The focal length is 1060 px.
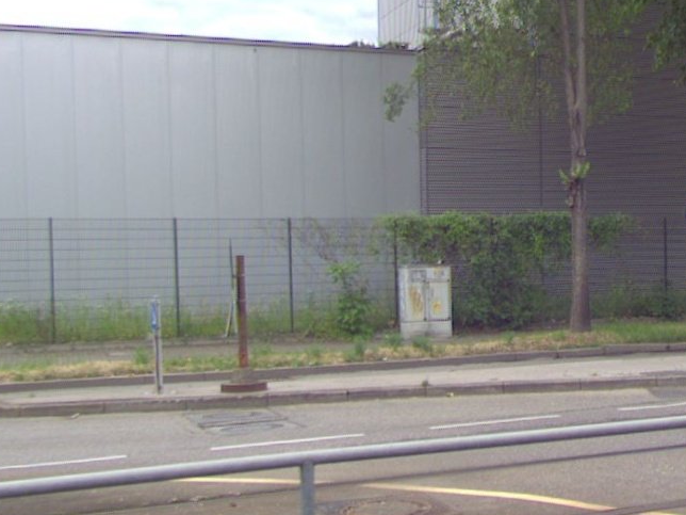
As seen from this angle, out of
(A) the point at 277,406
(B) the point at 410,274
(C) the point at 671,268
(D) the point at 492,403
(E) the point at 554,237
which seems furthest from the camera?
(C) the point at 671,268

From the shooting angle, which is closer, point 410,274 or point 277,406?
point 277,406

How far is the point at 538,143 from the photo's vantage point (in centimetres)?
2899

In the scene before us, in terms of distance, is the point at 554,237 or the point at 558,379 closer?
the point at 558,379

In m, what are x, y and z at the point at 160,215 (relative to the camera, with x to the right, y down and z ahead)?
(-4.36, -0.95, 26.62)

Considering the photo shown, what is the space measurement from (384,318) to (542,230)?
440 cm

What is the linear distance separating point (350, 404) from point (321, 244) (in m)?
15.3

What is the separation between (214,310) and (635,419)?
58.8 ft

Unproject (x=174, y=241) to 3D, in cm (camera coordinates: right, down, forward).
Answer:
(-405, -38, 2673)

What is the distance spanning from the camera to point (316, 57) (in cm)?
2776

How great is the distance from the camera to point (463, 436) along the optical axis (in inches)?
372

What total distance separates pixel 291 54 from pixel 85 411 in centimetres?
1568

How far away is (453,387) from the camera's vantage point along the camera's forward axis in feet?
44.2

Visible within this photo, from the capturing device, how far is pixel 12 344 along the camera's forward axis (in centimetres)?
2232

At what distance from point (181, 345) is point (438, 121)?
32.0 ft

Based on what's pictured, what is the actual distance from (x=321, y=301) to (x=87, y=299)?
18.5ft

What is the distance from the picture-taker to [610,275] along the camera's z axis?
26.3 meters

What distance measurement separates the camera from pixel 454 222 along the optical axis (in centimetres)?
2474

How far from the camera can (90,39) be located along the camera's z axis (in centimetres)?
2625

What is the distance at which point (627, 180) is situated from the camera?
29.7 meters

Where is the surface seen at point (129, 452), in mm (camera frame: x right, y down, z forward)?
(-1835, 1648, 9553)

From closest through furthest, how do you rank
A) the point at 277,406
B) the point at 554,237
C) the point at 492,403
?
the point at 492,403 < the point at 277,406 < the point at 554,237

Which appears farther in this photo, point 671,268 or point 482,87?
point 671,268
